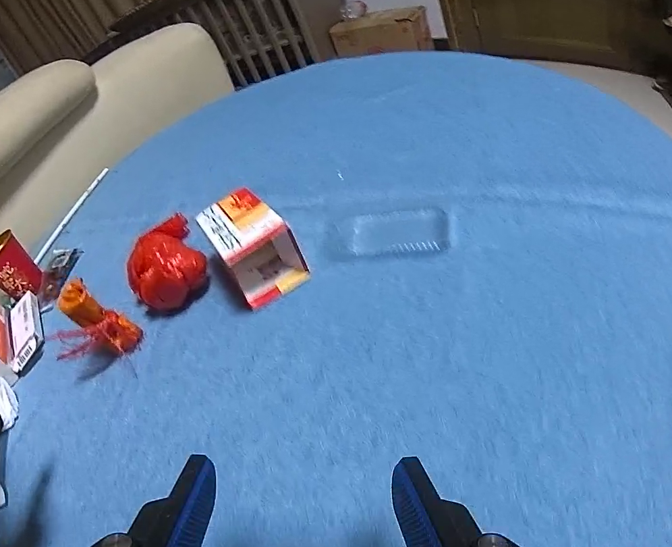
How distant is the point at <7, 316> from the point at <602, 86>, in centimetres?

Estimated: 247.8 cm.

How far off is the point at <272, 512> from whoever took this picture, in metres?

Its depth is about 0.179 m.

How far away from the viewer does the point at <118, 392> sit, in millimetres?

Around 265 mm.

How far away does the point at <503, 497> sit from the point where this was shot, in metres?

I'd say 0.156 m.

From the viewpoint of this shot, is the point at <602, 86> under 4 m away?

yes

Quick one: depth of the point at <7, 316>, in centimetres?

Roughly 38.3 cm from the viewpoint.

